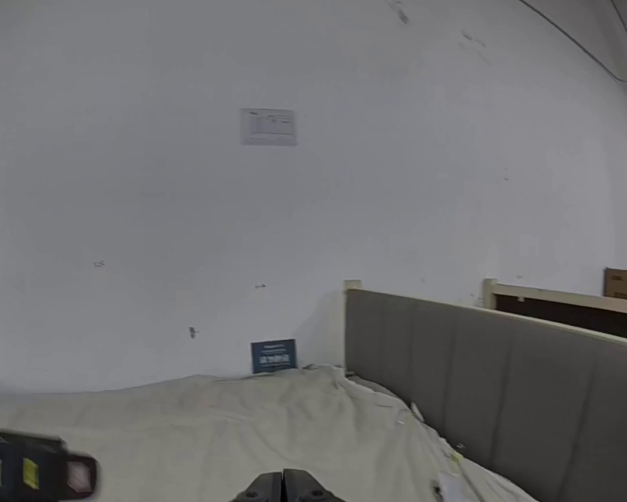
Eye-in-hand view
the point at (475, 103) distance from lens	162 centimeters
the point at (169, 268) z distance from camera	113 centimeters
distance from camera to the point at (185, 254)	116 centimeters
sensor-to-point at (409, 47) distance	150 centimeters
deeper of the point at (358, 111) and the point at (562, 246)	The point at (562, 246)
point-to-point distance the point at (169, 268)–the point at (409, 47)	154 centimeters
